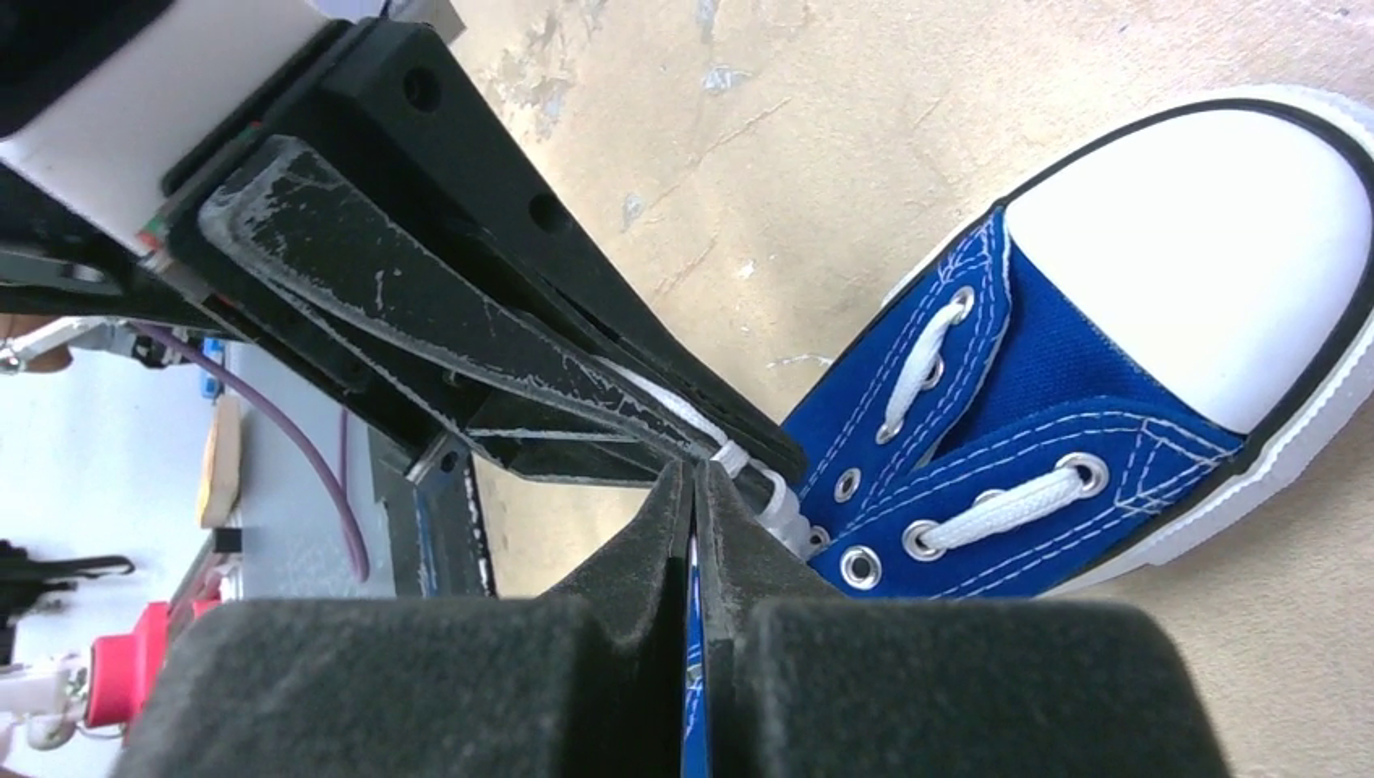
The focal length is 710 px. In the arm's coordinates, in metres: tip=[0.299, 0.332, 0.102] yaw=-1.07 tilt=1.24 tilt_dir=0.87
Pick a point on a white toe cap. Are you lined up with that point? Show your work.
White toe cap: at (1194, 230)
Where the gripper would land if lowered straight down: (756, 477)
Offset right in the image ≈ 0.086 m
Offset up in the image ≈ 0.042 m
Image right, in the arm's axes = (cos(yaw), sin(yaw)) = (cos(-1.07), sin(-1.07)) = (0.480, -0.877)
Image up, in the arm's axes = (-sin(yaw), cos(yaw)) = (0.877, 0.480)
Move = offset right × image right + offset up × image up = 0.086 × (0.480, -0.877) + 0.042 × (0.877, 0.480) = (0.078, -0.055) m
Goal = tip + move = (0.299, 0.332) + (0.078, -0.055) = (0.377, 0.277) m
Distance to move = √(0.078² + (-0.055)²) = 0.095 m
Lined up (within 0.02 m)? 0.095 ≥ 0.02, so no
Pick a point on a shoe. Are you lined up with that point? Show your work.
Shoe: at (1104, 373)
Where the gripper would land if lowered straight down: (756, 477)
Offset right in the image ≈ 0.068 m
Offset up in the image ≈ 0.018 m
Image right, in the arm's axes = (cos(yaw), sin(yaw)) = (cos(-1.07), sin(-1.07)) = (0.480, -0.877)
Image up, in the arm's axes = (-sin(yaw), cos(yaw)) = (0.877, 0.480)
Move = offset right × image right + offset up × image up = 0.068 × (0.480, -0.877) + 0.018 × (0.877, 0.480) = (0.048, -0.051) m
Goal = tip + move = (0.299, 0.332) + (0.048, -0.051) = (0.347, 0.281) m
Distance to move = √(0.048² + (-0.051)²) = 0.070 m
Lined up (within 0.02 m)? 0.070 ≥ 0.02, so no
